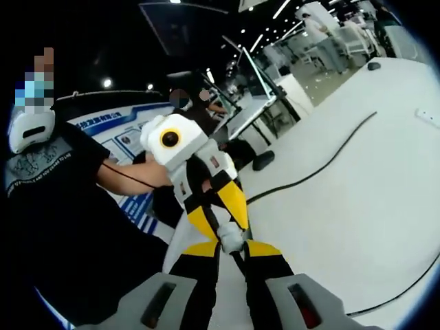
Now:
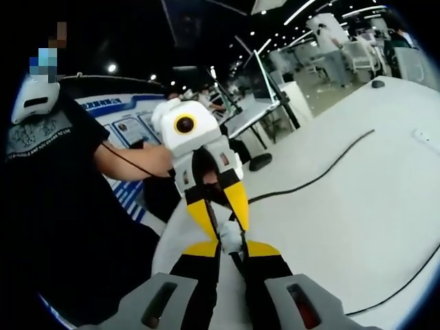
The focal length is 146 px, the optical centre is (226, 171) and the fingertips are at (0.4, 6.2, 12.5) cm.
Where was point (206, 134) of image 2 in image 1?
[193, 143]
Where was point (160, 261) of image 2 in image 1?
[169, 268]
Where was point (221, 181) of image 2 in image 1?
[214, 184]
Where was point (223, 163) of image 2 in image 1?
[214, 166]
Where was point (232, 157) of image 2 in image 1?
[222, 158]
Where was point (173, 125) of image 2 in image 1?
[159, 141]
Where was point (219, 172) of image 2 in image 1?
[211, 175]
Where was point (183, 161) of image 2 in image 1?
[178, 173]
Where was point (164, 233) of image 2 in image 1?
[172, 240]
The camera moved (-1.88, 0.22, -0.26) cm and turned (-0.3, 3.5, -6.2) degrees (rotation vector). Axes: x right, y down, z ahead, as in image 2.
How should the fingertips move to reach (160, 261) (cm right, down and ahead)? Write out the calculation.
Match in image 1: (169, 268)
Lens distortion: too large to triangulate
Depth ≈ 22.4 cm
Right of the camera ≈ -12.9 cm
Down from the camera ≈ 17.8 cm
Offset = (right, down, depth) − fingertips = (-12.9, 17.8, 22.4) − (0.4, 6.2, 12.5) = (-13.3, 11.6, 9.9) cm
Would the fingertips close on that exact spot? no
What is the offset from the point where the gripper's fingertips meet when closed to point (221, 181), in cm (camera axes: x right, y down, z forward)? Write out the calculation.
Match in image 1: (214, 184)
Lens distortion: small
Corrected for the turn = (214, 184) rotated by (0.3, -3.5, 6.2) degrees = (204, 181)
Disparity in x = 204 − 221 = -17 px
Pixels from centre = 204 − 226 = -22 px
Depth = (focal length × move right − pixels from centre × move ahead) ÷ disparity = (146 × (-1.88) − (-22) × (-0.26)) ÷ (-17) = (-274.48 − 5.72) ÷ (-17) = -280.2 ÷ (-17) = 16.5 cm
Right of the camera = (x − centre x) × depth ÷ focal length = (221 − 226) × 16.5 ÷ 146 = -0.6 cm
Down from the camera = (y − centre y) × depth ÷ focal length = (181 − 171) × 16.5 ÷ 146 = 1.1 cm
Offset = (right, down, depth) − fingertips = (-0.6, 1.1, 16.5) − (0.4, 6.2, 12.5) = (-1.0, -5.1, 4.0) cm
Would the fingertips close on that exact spot? no
